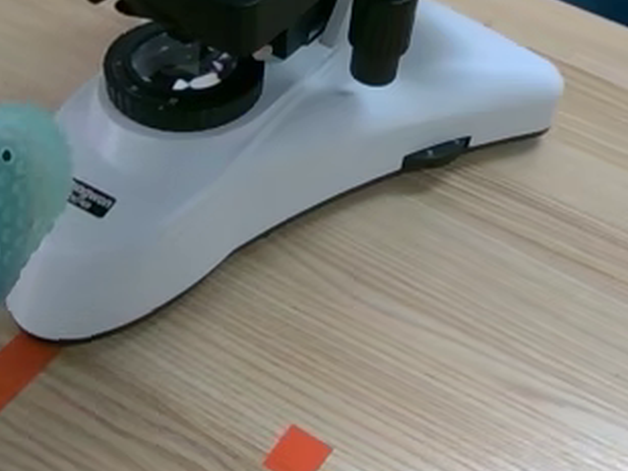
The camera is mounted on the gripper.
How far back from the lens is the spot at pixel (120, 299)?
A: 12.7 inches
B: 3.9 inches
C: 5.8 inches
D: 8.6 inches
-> A
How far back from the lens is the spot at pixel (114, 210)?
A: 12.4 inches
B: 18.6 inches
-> A
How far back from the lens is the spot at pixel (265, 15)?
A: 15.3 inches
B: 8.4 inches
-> B
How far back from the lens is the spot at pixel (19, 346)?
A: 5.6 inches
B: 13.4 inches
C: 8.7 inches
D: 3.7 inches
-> B
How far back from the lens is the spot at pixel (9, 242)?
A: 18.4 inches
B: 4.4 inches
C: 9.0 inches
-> B
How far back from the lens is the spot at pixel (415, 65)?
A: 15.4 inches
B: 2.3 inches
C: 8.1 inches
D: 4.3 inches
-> A
